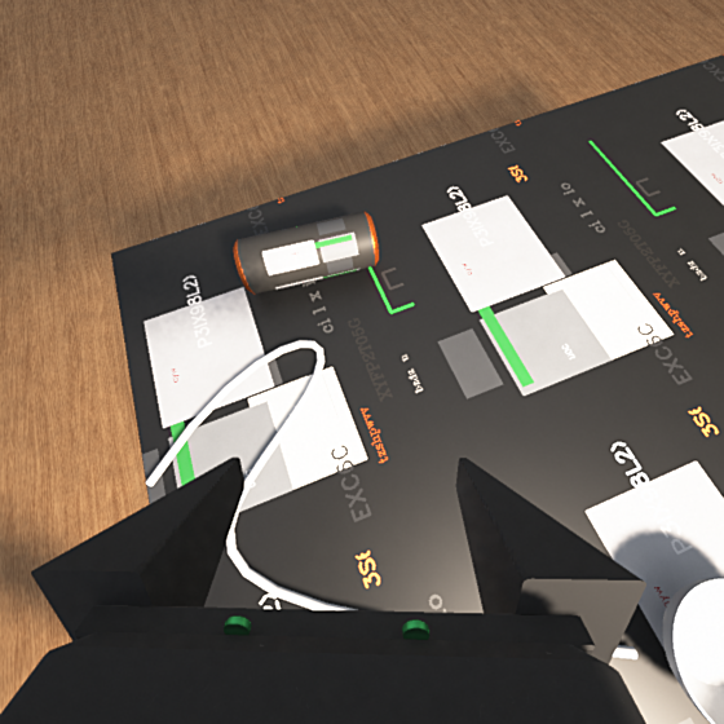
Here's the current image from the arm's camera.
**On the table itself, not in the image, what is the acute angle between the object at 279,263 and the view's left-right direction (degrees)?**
14

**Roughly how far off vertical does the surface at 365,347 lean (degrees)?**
90

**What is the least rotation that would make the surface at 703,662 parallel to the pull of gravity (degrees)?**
90

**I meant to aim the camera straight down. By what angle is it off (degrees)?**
20

